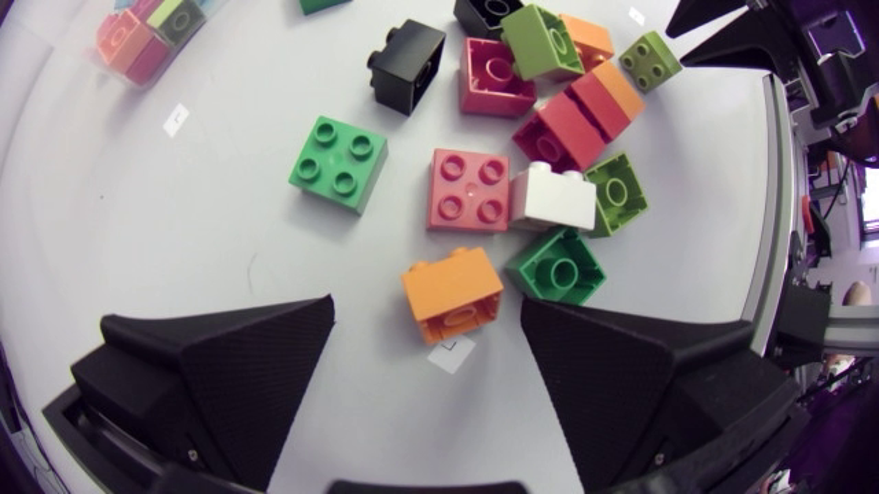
The real width of the red brick at column 470, row 188 is roughly 1.3 inches.
Of the white brick at column 556, row 199 and the small white sticker, the shallower in depth is the white brick.
